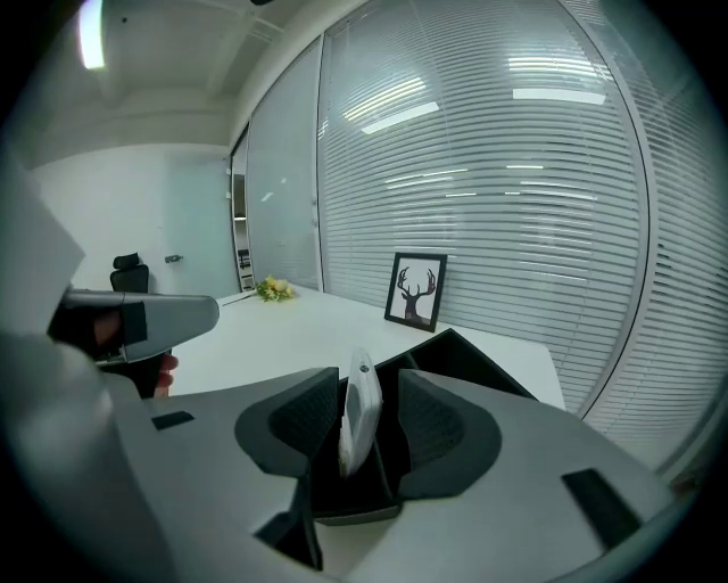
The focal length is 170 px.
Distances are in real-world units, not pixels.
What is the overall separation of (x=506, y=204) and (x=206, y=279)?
304.3 cm

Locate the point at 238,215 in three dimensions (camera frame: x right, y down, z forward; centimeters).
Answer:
(-183.4, -105.4, 203.9)

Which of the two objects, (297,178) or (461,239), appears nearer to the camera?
(461,239)

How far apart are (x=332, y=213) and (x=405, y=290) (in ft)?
1.519

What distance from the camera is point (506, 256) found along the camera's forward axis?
1.204ft

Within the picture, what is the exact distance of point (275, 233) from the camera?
106.8cm

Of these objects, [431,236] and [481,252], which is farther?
[431,236]

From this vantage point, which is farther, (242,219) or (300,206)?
(242,219)

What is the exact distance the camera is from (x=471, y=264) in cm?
43.0

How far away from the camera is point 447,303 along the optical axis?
0.496 meters

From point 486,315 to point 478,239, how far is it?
8.46 inches

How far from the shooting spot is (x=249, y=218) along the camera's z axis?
136.8cm

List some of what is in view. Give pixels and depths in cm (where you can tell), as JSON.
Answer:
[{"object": "black storage box", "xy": [478, 366], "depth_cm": 14.6}, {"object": "white remote control", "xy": [362, 413]}]

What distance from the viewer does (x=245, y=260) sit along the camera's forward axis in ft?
7.529

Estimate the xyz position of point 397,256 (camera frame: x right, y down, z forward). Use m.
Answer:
(0.101, -0.103, 0.538)

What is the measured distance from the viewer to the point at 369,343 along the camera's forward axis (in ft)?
1.392

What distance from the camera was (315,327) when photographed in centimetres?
50.7

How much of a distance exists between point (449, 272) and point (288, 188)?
37.72 inches
